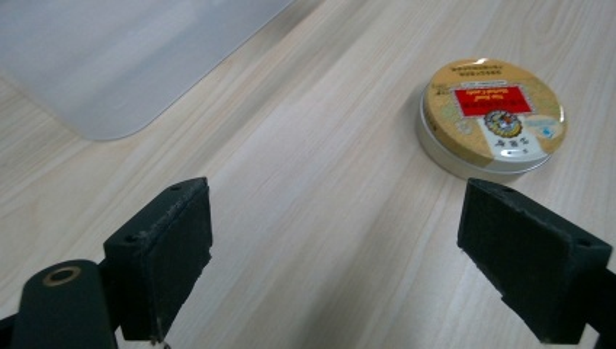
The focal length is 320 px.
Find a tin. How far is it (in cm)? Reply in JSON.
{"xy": [491, 118], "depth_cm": 15.7}
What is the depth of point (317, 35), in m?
0.221
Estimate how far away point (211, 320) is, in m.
0.135
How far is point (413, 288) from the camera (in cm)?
14.2
